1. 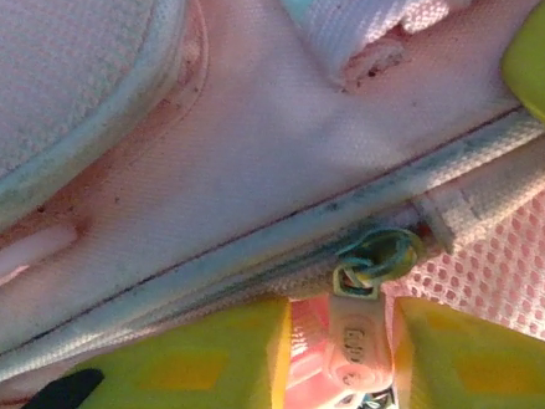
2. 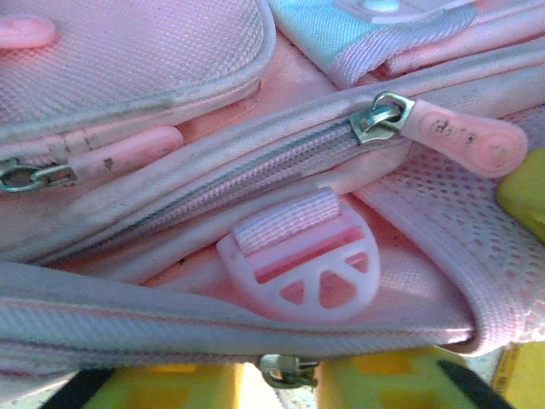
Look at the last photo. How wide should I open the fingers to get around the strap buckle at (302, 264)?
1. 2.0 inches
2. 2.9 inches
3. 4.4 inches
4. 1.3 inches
4
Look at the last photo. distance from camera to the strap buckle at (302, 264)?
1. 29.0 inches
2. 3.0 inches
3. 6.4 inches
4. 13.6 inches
2
